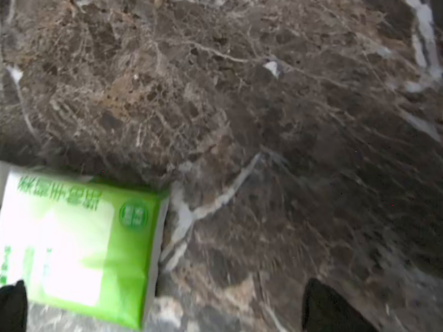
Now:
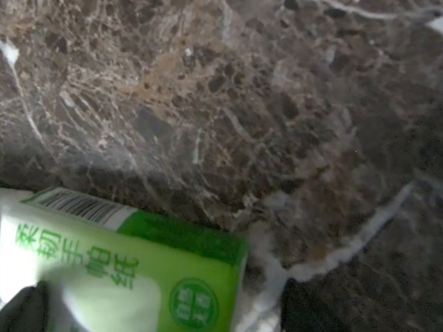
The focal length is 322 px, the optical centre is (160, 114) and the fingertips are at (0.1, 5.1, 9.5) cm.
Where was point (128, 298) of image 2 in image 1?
[93, 216]
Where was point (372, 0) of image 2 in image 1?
[236, 52]
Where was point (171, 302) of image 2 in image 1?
[120, 214]
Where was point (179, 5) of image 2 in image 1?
[131, 49]
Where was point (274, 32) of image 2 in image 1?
[185, 67]
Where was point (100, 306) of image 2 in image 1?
[74, 224]
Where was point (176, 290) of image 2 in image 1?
[123, 207]
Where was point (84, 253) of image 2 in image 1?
[67, 191]
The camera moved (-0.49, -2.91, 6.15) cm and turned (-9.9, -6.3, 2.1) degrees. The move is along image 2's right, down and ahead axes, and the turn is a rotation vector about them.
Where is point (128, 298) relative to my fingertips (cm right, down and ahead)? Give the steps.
Same point in image 1: (93, 216)
Lens distortion: small
With the camera's turn undone = (93, 216) rotated by (9.9, 6.3, -2.1) degrees = (134, 158)
Shift in y = 158 - 298 = -140 px
Pixels from centre = 158 - 114 = 44 px
Depth = (focal length * move down - pixels from centre * move ahead) / shift = (322 * (-2.91) - 44 * 6.15) / (-140) = (-937.02 - 270.6) / (-140) = -1207.62 / (-140) = 8.6 cm
Right of the camera: about -0.8 cm
Down from the camera: about 4.6 cm
Offset = (right, down, depth) - fingertips = (-0.8, 4.6, 8.6) - (0.1, 5.1, 9.5) = (-0.9, -0.5, -0.9) cm
Between the fingers? yes
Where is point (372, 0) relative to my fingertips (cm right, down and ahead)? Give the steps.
Same point in image 1: (236, 52)
Lens distortion: small
With the camera's turn undone = (236, 52) rotated by (9.9, 6.3, -2.1) degrees = (276, -15)
Shift in x = 276 - 372 = -96 px
Pixels from centre = 276 - 160 = 116 px
Depth = (focal length * move right - pixels from centre * move ahead) / shift = (322 * (-0.49) - 116 * 6.15) / (-96) = (-157.78 - 713.4) / (-96) = -871.18 / (-96) = 9.1 cm
Right of the camera: about 6.0 cm
Down from the camera: about -3.0 cm
Offset = (right, down, depth) - fingertips = (6.0, -3.0, 9.1) - (0.1, 5.1, 9.5) = (5.9, -8.1, -0.4) cm
Between the fingers? no
